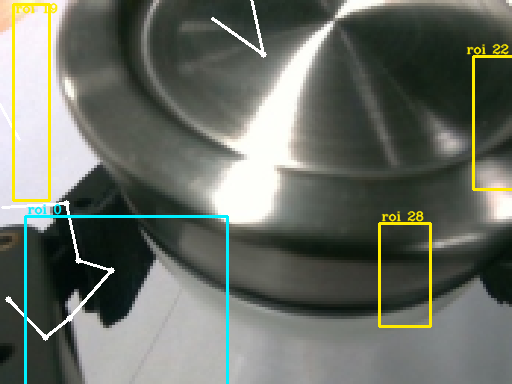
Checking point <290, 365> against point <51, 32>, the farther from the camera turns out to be point <51, 32>.
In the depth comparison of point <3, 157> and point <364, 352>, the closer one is point <364, 352>.
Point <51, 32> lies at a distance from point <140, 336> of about 13 in.
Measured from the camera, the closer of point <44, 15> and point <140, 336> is point <140, 336>.
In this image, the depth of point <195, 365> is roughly 8 in.
